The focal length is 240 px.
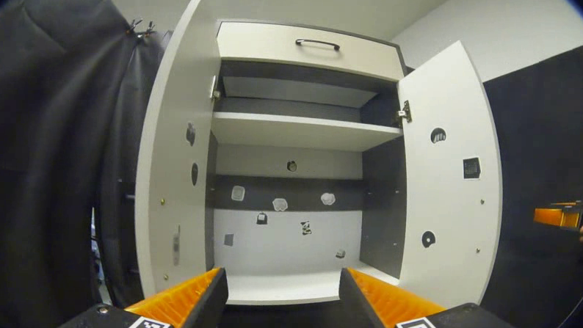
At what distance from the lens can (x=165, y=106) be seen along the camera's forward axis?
20.4 cm

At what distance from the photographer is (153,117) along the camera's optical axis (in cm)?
18.8

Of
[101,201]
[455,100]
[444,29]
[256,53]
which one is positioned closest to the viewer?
[455,100]

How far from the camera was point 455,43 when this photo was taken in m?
0.32

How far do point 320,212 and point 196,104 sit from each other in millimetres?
550

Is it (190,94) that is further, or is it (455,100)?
(455,100)

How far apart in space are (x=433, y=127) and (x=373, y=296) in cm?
44.8

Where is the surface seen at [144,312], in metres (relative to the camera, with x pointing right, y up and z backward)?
(-0.067, -0.077, -0.070)

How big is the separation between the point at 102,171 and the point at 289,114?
27.21 inches

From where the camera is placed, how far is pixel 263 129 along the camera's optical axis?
560 millimetres

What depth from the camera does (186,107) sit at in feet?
0.91

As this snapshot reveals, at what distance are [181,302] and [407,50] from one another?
7.714 ft

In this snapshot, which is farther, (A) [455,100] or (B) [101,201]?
(B) [101,201]

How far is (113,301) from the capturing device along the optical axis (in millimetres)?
527

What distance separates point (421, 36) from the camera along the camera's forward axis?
1.50m

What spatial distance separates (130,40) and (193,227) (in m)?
0.94

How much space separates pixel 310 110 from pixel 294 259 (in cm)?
56.3

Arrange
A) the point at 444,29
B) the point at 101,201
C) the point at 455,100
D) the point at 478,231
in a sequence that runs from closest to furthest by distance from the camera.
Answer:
the point at 478,231
the point at 455,100
the point at 101,201
the point at 444,29

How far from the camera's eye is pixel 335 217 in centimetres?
74.5

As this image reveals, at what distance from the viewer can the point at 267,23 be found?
517mm

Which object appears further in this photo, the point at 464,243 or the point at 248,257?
the point at 248,257

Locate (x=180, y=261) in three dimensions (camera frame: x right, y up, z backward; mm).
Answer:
(-140, -141, -251)

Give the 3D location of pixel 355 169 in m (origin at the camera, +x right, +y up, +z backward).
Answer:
(0.223, -0.020, -0.791)
